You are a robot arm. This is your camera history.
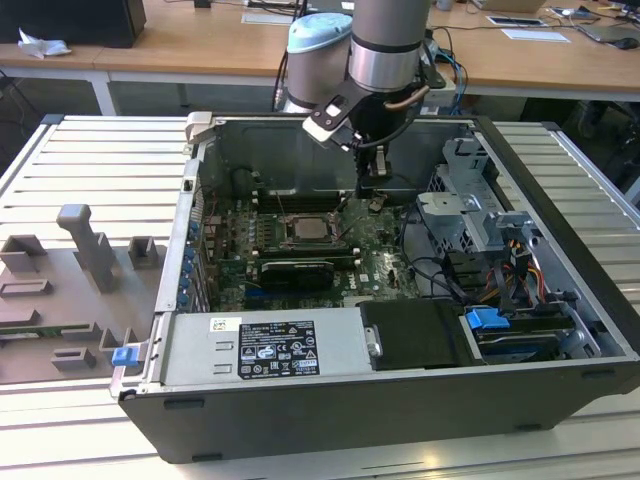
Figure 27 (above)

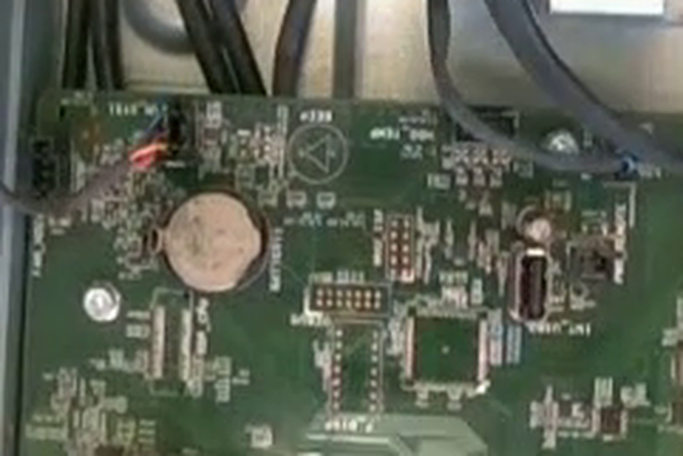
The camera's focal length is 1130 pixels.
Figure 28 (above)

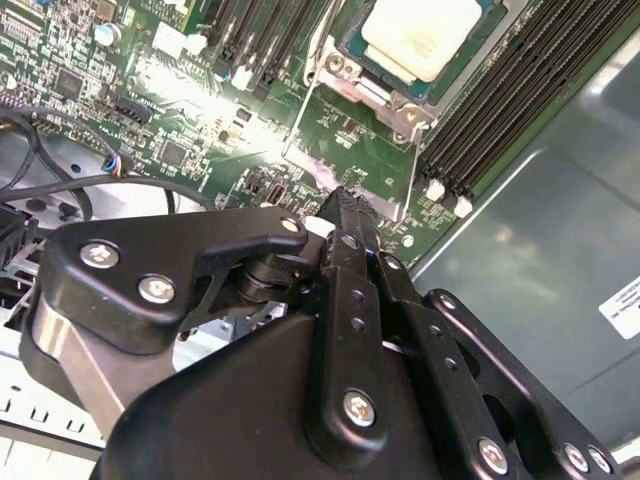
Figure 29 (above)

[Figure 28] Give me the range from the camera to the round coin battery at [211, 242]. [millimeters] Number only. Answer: 228
